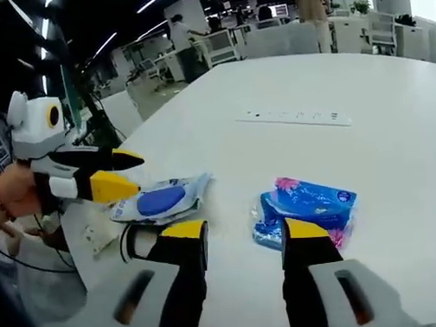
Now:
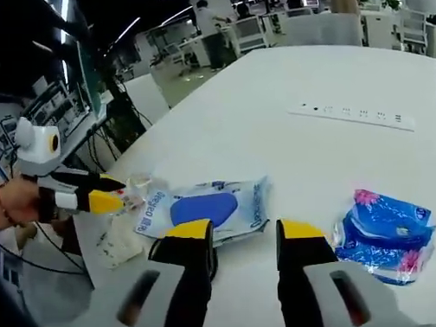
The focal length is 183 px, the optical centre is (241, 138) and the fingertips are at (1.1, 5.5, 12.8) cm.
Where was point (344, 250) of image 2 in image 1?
[266, 227]
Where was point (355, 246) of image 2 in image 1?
[275, 223]
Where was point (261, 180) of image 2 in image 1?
[202, 175]
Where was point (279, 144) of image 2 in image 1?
[223, 147]
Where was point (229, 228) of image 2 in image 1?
[176, 210]
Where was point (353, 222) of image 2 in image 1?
[268, 202]
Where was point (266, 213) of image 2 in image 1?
[200, 197]
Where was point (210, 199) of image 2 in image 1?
[166, 191]
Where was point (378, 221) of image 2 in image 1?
[298, 203]
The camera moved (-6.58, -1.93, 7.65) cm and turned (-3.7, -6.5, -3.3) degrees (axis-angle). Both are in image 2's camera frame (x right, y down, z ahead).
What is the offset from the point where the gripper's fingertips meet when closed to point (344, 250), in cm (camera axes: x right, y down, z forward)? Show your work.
Match in image 1: (266, 227)
Lens distortion: too large to triangulate
Depth ≈ 15.5 cm
Right of the camera ≈ 11.9 cm
Down from the camera ≈ 12.9 cm
From the fingertips = (right, down, depth) − fingertips = (11.9, 12.9, 15.5) − (1.1, 5.5, 12.8) = (10.8, 7.4, 2.7) cm
Between the fingers? no
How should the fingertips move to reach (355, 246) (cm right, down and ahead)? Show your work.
Match in image 1: (275, 223)
Lens distortion: too large to triangulate
Depth ≈ 15.4 cm
Right of the camera ≈ 13.4 cm
Down from the camera ≈ 12.6 cm
From the fingertips = (right, down, depth) − fingertips = (13.4, 12.6, 15.4) − (1.1, 5.5, 12.8) = (12.3, 7.1, 2.6) cm
Between the fingers? no
